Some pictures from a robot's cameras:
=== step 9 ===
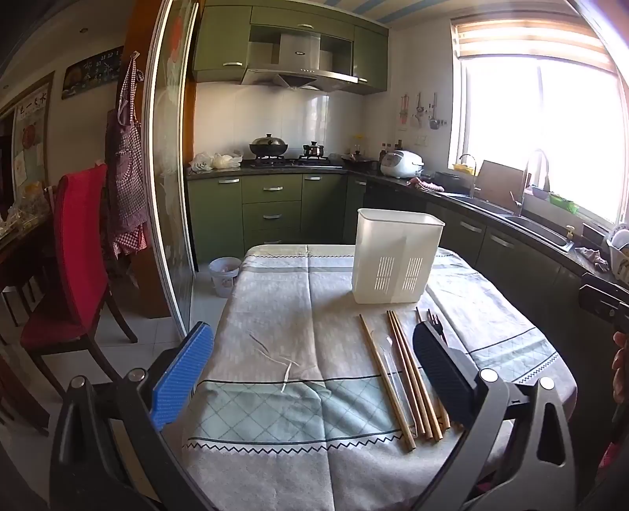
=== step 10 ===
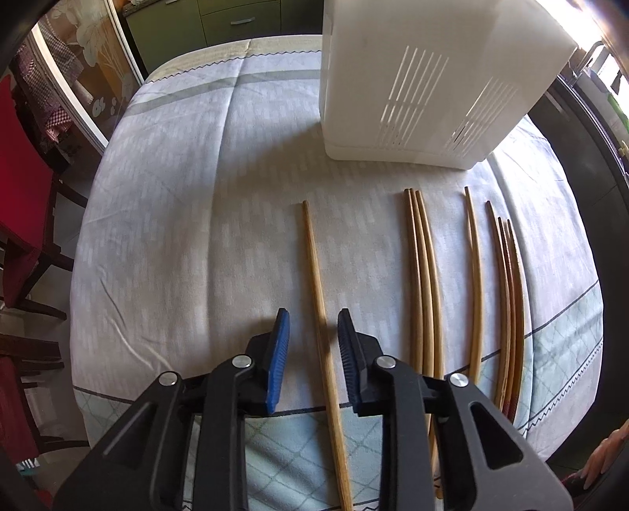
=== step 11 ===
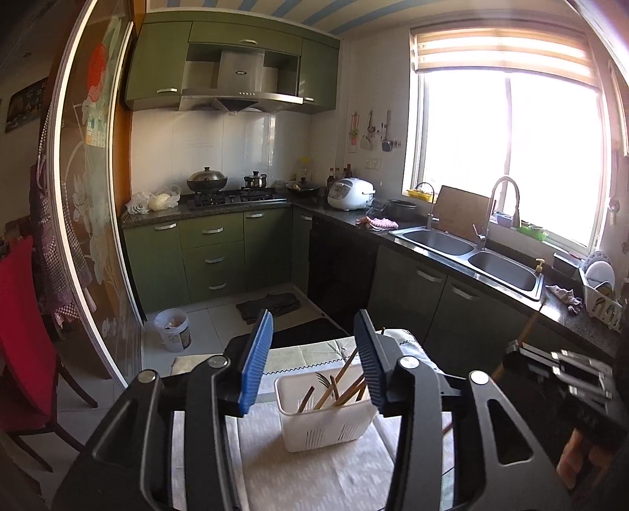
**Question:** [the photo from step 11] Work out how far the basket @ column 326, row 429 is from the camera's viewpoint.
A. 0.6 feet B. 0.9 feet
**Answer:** B

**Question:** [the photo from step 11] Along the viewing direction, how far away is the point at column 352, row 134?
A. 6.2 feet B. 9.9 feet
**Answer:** A

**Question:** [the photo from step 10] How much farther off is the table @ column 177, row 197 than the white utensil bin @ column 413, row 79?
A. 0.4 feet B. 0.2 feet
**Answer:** B

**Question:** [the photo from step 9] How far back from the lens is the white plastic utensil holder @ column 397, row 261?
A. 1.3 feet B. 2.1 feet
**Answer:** A

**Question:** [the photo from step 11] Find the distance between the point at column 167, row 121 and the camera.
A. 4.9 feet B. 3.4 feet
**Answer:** A

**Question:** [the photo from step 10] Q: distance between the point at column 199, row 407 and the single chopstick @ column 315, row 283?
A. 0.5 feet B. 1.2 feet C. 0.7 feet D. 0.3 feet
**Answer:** D

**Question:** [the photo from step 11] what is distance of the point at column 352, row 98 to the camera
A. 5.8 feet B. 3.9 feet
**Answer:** A

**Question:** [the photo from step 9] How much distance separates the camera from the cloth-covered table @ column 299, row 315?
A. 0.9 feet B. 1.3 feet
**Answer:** B

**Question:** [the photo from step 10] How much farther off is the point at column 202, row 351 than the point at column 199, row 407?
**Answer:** 0.2 feet

